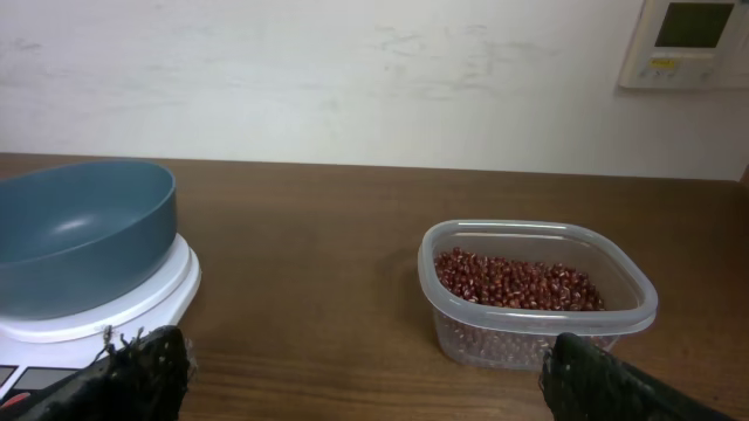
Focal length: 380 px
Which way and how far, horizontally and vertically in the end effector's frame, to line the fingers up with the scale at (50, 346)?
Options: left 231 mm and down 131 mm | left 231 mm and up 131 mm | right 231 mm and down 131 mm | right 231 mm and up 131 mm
left 231 mm and down 131 mm
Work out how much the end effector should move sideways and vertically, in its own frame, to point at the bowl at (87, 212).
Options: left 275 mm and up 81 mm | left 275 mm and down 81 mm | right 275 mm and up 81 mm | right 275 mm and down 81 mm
left 275 mm and down 81 mm
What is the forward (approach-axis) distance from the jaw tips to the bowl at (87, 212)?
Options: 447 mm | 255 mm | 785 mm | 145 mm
255 mm
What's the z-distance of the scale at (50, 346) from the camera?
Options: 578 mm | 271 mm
271 mm
